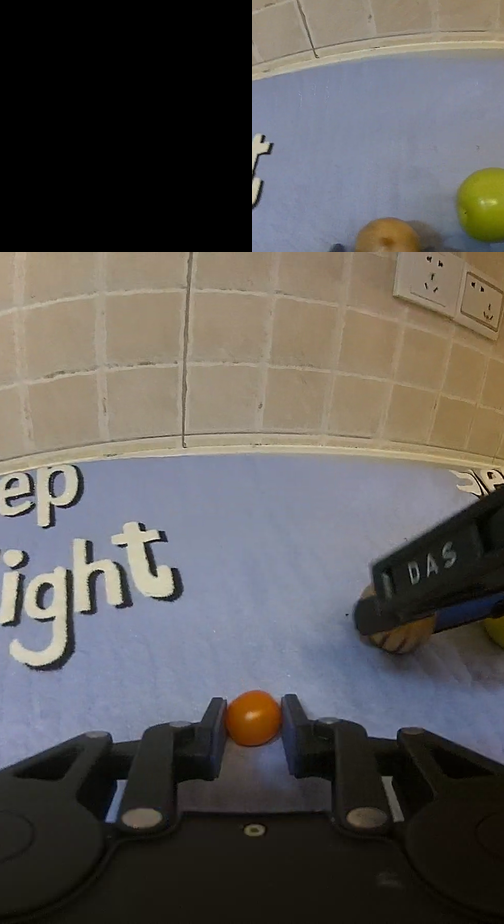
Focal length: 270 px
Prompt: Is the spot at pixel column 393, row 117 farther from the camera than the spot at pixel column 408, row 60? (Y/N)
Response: N.

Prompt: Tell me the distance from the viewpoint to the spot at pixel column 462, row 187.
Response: Roughly 6.4 in.

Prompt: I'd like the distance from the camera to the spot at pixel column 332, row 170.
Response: The depth is 8.7 in.

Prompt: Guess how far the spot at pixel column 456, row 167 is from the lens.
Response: Depth: 8.1 in.

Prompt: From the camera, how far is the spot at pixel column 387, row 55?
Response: About 12.5 in from the camera.

